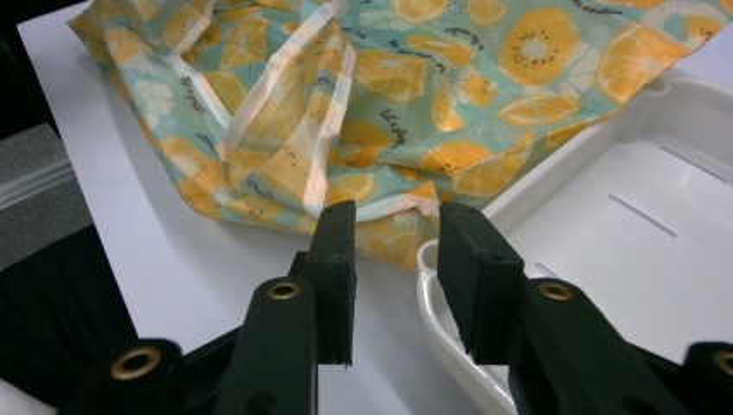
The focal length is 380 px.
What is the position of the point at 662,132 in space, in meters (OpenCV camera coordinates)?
(0.175, -0.044, 0.219)

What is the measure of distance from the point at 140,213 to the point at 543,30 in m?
0.261

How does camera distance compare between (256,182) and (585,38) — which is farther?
(585,38)

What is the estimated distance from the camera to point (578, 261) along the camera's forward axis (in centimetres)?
18.3

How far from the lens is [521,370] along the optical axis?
7.2cm

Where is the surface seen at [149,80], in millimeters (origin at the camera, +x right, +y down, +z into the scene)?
(-122, -71, 211)

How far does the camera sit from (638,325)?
164 millimetres

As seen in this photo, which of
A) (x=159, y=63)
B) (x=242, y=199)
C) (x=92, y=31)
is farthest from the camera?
(x=92, y=31)

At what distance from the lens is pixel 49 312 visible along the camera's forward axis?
32.1 cm

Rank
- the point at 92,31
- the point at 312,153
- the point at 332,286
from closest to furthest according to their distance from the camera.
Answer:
the point at 332,286 < the point at 312,153 < the point at 92,31

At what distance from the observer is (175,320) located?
0.583ft

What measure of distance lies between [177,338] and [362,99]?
5.89 inches

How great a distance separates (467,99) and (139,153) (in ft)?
0.701

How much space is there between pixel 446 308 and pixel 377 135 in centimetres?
10.3

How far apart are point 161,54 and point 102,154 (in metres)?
0.077

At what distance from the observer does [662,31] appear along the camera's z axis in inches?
7.66

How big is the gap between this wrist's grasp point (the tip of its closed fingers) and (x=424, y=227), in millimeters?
40

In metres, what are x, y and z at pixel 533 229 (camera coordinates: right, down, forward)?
(0.087, 0.011, 0.195)

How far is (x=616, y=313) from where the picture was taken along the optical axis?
168mm

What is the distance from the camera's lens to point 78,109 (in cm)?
27.4

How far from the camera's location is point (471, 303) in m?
0.077

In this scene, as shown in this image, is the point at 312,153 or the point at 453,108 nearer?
the point at 312,153

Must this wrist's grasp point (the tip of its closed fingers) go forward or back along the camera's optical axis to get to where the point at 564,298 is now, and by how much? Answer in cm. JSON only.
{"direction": "back", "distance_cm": 4.4}

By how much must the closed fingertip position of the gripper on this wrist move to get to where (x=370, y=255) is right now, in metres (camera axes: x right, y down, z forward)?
(-0.007, 0.013, 0.042)

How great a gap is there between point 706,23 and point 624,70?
4.5 centimetres

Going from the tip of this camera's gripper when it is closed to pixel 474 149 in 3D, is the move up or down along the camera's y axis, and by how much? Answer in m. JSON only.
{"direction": "up", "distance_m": 0.035}

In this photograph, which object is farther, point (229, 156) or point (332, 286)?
point (229, 156)
